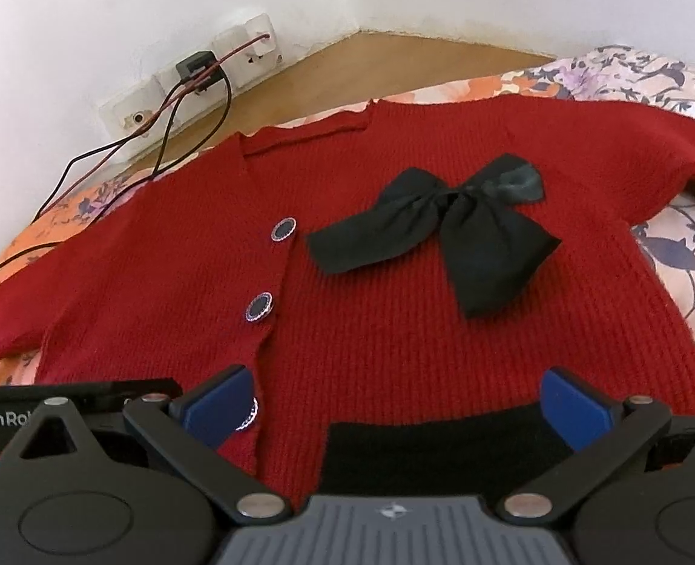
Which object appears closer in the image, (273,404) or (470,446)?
(470,446)

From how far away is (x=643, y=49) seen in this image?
1.126 ft

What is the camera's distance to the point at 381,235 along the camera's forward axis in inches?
11.77

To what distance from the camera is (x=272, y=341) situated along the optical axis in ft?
0.910

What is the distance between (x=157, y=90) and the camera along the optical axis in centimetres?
54.7

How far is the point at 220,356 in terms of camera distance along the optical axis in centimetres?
27.9

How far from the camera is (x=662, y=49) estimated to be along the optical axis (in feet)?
1.070

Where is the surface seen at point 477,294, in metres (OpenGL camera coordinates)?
(0.072, -0.007, -0.245)

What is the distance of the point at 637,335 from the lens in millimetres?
193

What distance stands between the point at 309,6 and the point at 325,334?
22.77 inches

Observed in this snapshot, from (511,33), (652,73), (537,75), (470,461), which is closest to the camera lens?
(470,461)

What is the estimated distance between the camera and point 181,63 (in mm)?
539

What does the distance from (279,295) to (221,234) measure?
3.56 inches

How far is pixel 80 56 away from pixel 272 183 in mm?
353

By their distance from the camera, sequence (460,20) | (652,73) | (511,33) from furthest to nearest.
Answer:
(460,20), (511,33), (652,73)

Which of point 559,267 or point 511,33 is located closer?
point 559,267

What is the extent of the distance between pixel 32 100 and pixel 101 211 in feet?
0.614

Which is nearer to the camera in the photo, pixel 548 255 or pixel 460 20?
pixel 548 255

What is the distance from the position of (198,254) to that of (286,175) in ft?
0.368

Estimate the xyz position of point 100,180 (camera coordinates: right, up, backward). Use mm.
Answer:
(-342, 134, -549)

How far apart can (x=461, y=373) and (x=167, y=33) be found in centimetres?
57.1

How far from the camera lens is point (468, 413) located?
0.206m

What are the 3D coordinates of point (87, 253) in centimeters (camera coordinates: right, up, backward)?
(-25.3, 2.5, -39.0)
